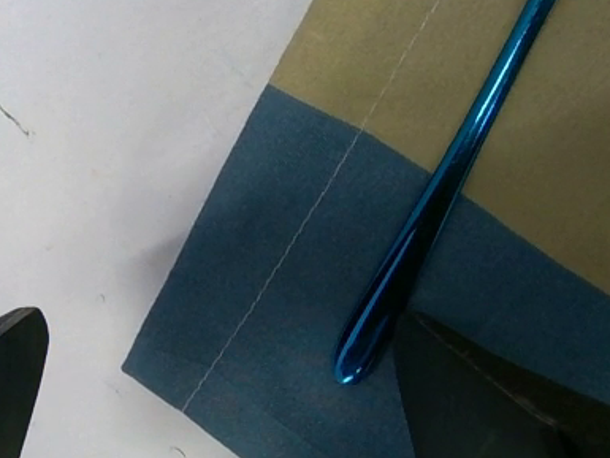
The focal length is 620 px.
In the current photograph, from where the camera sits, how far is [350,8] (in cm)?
13.7

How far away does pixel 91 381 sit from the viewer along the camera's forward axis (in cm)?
19.4

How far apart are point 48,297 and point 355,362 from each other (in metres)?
0.103

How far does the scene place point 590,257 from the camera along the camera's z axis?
131 millimetres

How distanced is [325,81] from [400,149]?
0.023 metres

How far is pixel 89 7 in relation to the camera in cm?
16.2

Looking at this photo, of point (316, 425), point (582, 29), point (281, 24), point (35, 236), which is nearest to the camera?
point (582, 29)

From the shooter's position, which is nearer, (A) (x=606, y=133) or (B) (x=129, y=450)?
(A) (x=606, y=133)

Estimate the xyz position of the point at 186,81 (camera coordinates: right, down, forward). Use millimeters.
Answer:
(-30, -38, 157)

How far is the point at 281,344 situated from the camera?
0.534ft

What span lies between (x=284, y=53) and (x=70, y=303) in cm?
10.5

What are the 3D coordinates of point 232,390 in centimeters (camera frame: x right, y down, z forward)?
(-2.1, 4.6, 17.2)

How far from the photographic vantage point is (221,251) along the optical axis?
0.162m

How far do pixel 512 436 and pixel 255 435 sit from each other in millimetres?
100

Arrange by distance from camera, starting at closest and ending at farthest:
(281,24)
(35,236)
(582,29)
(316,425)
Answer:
(582,29)
(281,24)
(316,425)
(35,236)

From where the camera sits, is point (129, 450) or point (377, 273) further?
point (129, 450)

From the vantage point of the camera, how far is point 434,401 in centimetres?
12.0

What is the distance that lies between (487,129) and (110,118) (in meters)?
0.099

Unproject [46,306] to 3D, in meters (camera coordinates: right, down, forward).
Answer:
(-0.084, 0.025, 0.194)

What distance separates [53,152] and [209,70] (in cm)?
5.9

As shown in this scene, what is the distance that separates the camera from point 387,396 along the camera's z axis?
15.5cm

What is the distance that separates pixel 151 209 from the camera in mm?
170

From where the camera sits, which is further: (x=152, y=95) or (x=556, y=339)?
(x=152, y=95)
